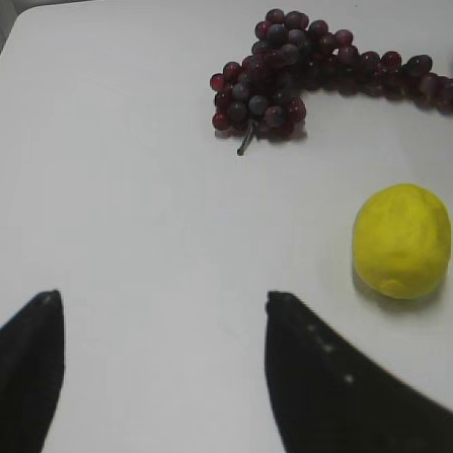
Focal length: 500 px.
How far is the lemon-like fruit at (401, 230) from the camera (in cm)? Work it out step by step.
Actual size ≈ 7.6 cm
Edge pixels: (401, 183), (401, 299)
Size in pixels = 299 - 183 = 116 px
Distance from the camera = focal length · actual size / size in pixels = 500 · 7.6 / 116 = 32.8 cm
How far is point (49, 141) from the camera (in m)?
0.493
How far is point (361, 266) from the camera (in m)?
0.329
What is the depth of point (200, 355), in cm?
33.9
